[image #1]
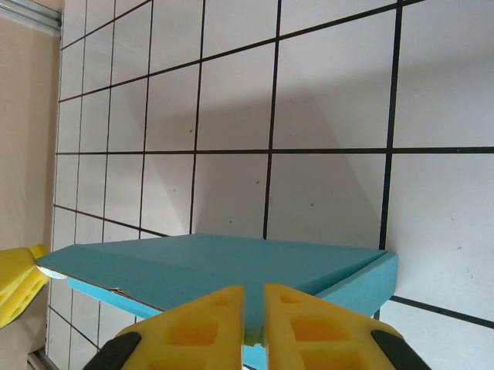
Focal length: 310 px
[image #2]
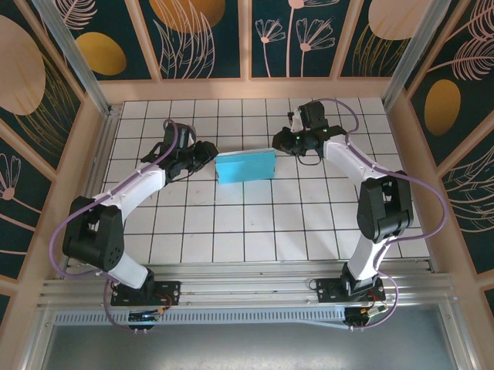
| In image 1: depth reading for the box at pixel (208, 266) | 16.5 cm |
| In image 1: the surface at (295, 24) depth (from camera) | 25.8 cm |
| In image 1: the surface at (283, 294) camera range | 8.1 cm |
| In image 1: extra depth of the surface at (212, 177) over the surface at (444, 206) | 12.9 cm |
